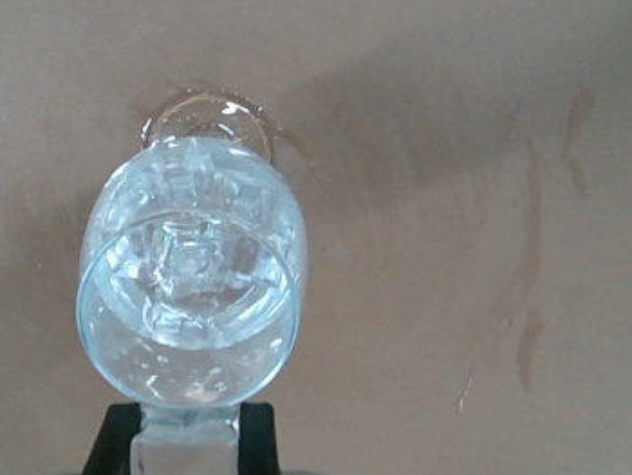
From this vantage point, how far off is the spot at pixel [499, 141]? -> ~39.3 centimetres.
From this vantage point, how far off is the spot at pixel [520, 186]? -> ~40.3 centimetres.
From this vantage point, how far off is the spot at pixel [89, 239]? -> ~18.3 centimetres.
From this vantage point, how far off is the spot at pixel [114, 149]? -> ~36.9 centimetres.
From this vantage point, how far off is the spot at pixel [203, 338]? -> ~17.8 centimetres.
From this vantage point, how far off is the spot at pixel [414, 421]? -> ~44.9 centimetres.
